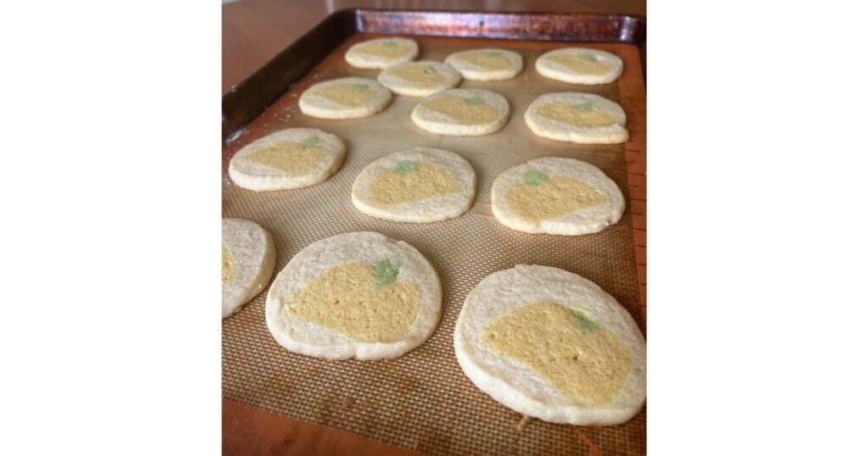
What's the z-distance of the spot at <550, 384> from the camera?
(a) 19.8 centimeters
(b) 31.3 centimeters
a
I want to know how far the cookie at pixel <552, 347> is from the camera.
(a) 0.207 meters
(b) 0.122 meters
a
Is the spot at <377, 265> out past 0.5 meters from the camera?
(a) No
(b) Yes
a
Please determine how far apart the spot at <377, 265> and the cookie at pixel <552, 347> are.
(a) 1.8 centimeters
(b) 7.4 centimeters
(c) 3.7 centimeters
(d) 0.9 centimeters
b
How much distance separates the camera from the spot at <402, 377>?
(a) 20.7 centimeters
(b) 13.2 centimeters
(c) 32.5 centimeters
a
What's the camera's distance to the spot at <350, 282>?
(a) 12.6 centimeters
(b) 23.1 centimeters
b
